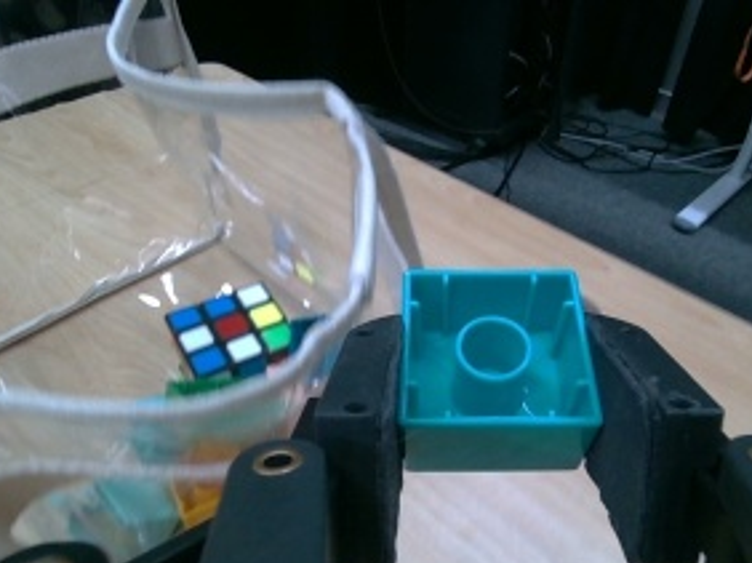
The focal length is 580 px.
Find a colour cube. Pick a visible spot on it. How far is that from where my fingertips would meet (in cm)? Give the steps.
Where the fingertips would meet: at (490, 354), depth ≈ 11.2 cm
Colour cube: at (230, 332), depth ≈ 30.7 cm
Ahead = object depth - fingertip depth = 30.7 - 11.2 = 19.5 cm
Right of the fingertips ≈ -12.2 cm
Down from the fingertips ≈ 0.0 cm
Total distance = sqrt(ahead^2 + right^2 + down^2) = sqrt(19.5^2 + (-12.2)^2 + 0.0^2) = 23.0 cm
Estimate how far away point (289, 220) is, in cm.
47.7
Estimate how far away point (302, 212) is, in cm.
48.7
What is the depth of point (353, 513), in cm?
7.2
